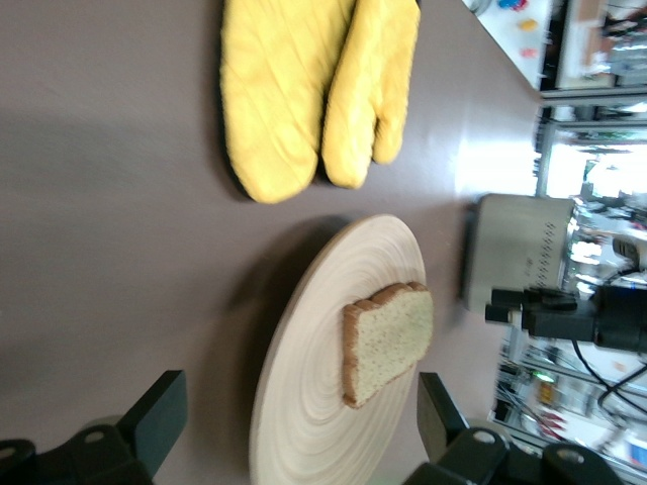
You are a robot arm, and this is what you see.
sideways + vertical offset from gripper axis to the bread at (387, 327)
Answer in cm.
Right 8 cm / down 5 cm
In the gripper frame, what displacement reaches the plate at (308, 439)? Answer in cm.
Left 1 cm / down 14 cm / forward 19 cm
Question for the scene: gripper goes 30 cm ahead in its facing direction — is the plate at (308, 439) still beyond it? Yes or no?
No
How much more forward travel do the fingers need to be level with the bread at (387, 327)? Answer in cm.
27 cm
